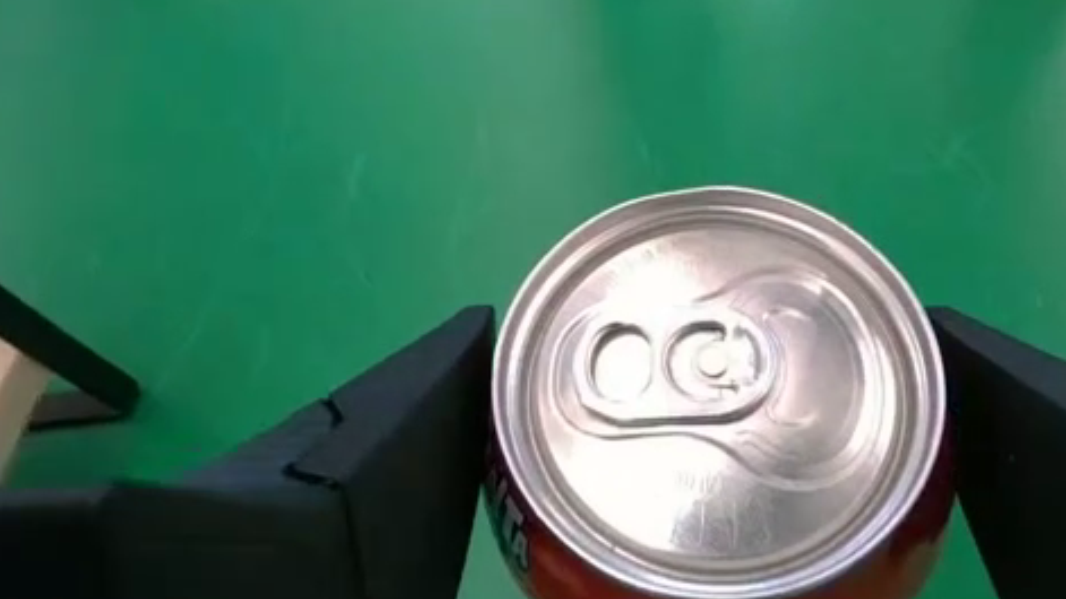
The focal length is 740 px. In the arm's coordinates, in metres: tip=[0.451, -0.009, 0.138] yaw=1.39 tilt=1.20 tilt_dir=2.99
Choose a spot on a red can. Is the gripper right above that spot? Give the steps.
Red can: at (718, 478)
Where the gripper would land: (710, 343)
Gap right in the picture ≈ 0.000 m
Gap up in the picture ≈ -0.026 m
Picture right, in the arm's axes = (cos(yaw), sin(yaw)) = (cos(1.39), sin(1.39)) = (0.180, 0.984)
Picture up, in the arm's axes = (-sin(yaw), cos(yaw)) = (-0.984, 0.180)
Move = gap right × picture right + gap up × picture up = 0.000 × (0.180, 0.984) + (-0.026) × (-0.984, 0.180) = (0.026, -0.005) m
Target = tip + move = (0.451, -0.009) + (0.026, -0.005) = (0.477, -0.014) m
Length of the move = √(0.026² + (-0.005)²) = 0.026 m
Lined up (within 0.02 m)? 0.026 ≥ 0.02, so no
